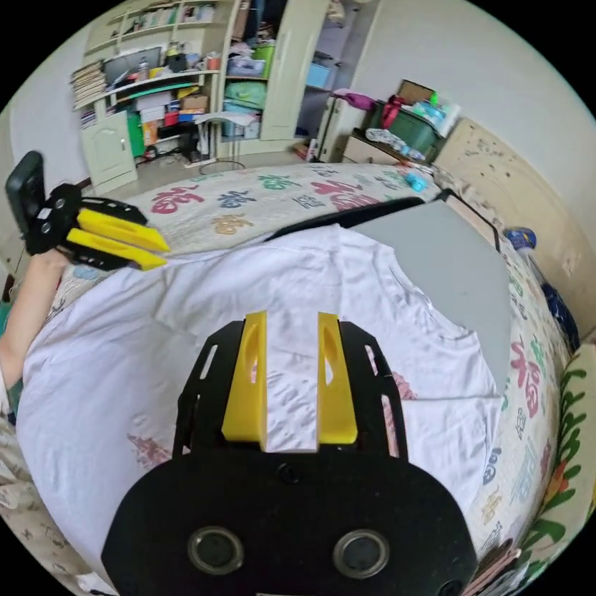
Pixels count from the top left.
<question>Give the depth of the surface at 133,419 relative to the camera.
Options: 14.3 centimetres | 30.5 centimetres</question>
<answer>14.3 centimetres</answer>
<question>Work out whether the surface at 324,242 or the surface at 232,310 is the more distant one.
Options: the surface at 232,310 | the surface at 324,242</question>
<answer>the surface at 324,242</answer>
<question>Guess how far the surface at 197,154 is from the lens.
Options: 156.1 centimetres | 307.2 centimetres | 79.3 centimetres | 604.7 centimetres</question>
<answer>156.1 centimetres</answer>
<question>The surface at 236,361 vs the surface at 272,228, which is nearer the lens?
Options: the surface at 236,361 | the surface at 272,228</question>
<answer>the surface at 236,361</answer>
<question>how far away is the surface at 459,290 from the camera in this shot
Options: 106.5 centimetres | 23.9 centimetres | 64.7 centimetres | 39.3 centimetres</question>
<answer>39.3 centimetres</answer>
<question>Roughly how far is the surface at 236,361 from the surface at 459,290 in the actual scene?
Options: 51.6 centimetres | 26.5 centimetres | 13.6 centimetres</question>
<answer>51.6 centimetres</answer>
